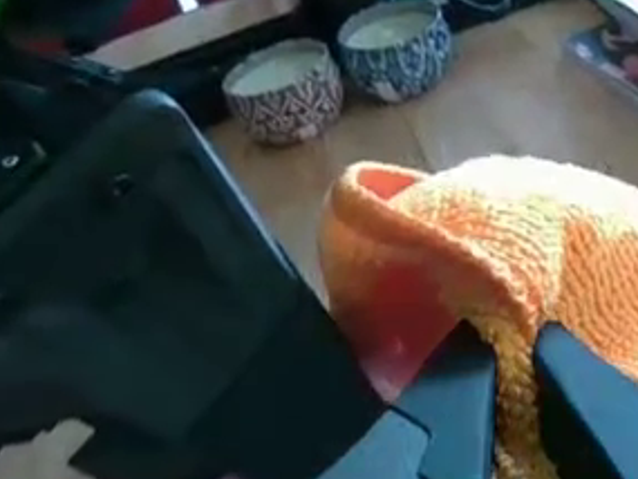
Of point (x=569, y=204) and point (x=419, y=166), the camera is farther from point (x=419, y=166).
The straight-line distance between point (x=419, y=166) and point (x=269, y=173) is 85 mm.
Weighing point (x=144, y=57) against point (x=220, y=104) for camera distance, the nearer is point (x=220, y=104).
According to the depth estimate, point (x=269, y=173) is 393 mm from the camera.
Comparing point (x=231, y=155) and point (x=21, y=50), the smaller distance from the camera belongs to point (x=21, y=50).
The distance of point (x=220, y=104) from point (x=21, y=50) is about 324 mm.
